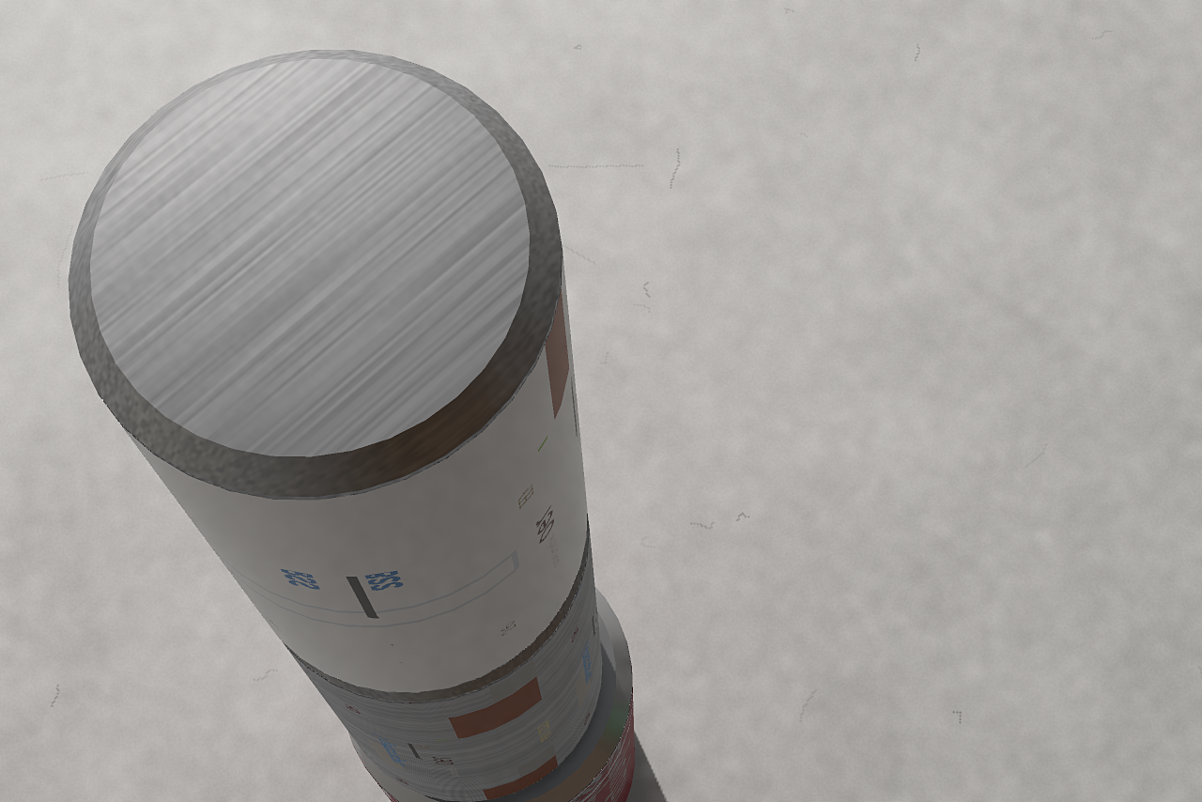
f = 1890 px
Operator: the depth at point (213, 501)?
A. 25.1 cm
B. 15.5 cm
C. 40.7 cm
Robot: A
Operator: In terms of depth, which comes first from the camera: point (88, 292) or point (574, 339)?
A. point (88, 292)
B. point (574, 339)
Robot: A
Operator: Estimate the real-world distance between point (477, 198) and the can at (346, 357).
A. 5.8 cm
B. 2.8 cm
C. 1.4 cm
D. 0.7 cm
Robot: B
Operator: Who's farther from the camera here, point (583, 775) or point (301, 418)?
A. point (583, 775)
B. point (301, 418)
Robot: A
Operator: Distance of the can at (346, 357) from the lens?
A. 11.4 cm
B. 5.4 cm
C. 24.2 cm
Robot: C
